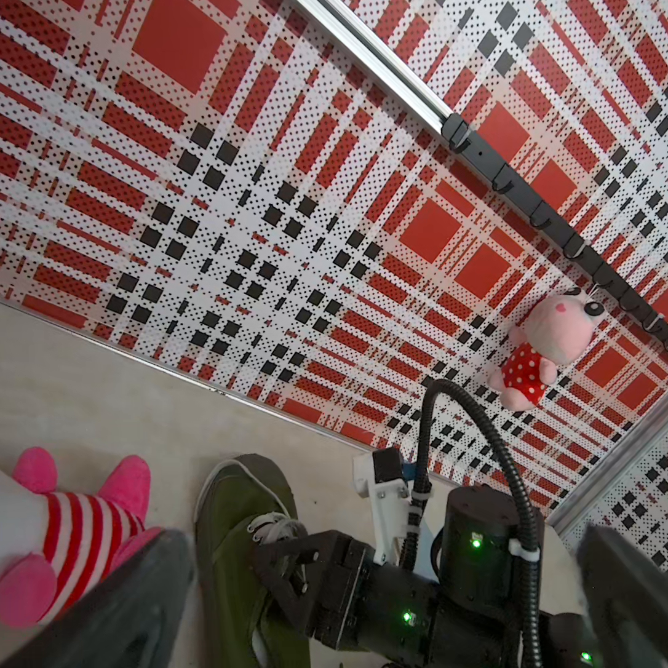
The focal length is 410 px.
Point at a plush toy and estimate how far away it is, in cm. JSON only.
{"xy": [550, 341], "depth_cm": 61.7}
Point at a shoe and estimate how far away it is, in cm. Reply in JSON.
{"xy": [259, 656], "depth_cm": 30.7}
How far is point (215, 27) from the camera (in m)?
0.427
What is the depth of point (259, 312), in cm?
59.4
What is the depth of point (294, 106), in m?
0.480
